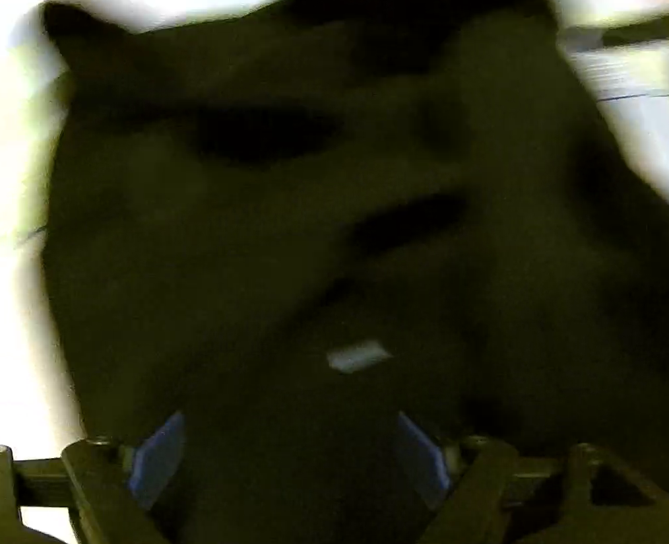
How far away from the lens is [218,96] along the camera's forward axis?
25.9 centimetres

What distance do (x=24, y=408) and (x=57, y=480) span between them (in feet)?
0.639

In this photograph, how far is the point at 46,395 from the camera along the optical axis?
0.789 feet

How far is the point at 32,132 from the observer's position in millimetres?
310

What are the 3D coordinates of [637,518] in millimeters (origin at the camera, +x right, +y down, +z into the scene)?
(50, 38, 61)

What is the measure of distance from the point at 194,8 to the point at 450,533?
479 millimetres

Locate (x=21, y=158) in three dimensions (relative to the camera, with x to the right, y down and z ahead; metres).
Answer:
(-0.223, -0.088, 0.298)

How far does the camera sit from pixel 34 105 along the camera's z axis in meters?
0.319

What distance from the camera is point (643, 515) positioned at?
62 mm

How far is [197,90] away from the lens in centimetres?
26.0

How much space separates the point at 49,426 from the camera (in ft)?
0.767

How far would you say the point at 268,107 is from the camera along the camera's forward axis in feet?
0.847

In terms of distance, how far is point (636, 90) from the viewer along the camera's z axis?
57.8 centimetres

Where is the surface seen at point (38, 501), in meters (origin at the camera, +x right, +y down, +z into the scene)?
(-0.062, 0.047, 0.081)
